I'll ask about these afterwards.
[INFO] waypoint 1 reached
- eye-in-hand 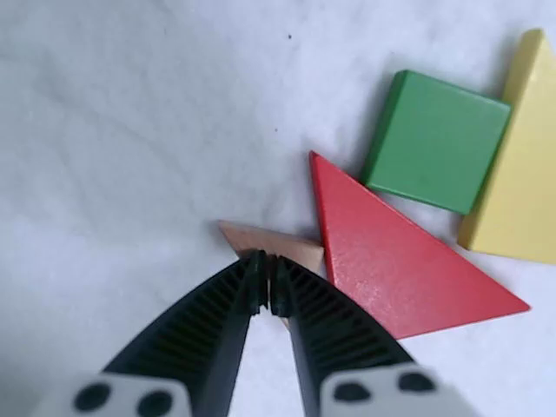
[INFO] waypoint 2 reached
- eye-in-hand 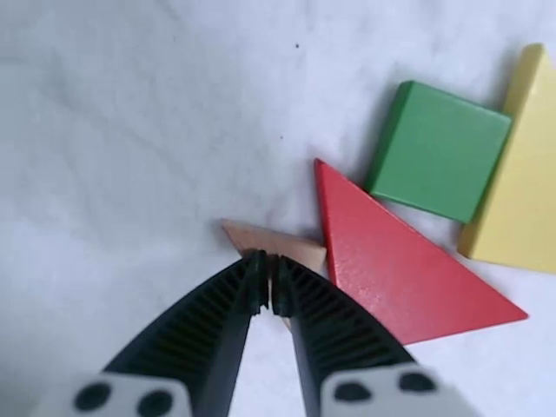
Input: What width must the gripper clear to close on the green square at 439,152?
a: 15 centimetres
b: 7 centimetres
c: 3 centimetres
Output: c
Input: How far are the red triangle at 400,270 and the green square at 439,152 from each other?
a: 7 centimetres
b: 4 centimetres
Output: b
